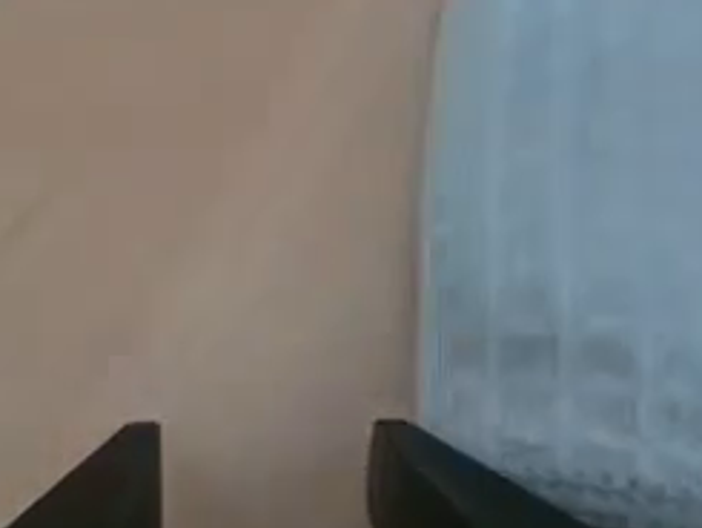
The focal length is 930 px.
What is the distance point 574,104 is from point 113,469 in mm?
82

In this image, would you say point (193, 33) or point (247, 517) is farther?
point (193, 33)

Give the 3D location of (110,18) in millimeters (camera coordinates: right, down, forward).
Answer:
(-38, -38, 143)

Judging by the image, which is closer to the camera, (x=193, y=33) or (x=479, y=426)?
(x=479, y=426)

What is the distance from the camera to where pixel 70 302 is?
13.0 cm

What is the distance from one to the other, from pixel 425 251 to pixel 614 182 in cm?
2.6

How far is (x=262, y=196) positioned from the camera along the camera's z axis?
13.6cm

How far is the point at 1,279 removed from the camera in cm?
13.0

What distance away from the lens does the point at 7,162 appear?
13.6 cm

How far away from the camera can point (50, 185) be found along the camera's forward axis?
0.135 metres

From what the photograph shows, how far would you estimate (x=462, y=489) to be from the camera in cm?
8.7

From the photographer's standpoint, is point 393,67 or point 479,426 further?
point 393,67

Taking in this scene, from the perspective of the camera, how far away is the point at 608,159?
0.131m

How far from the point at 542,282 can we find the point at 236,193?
4.4cm

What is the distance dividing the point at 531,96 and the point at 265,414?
0.057m

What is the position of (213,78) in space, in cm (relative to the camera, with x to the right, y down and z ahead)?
(-2.1, -2.8, 14.1)

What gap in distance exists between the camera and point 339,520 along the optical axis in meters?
0.123

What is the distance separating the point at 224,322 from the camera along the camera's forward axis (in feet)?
0.427

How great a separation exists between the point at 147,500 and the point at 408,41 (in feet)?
0.280

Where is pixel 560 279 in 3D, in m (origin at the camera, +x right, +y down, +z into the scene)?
(0.026, 0.002, 0.125)

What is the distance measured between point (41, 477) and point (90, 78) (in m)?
0.061
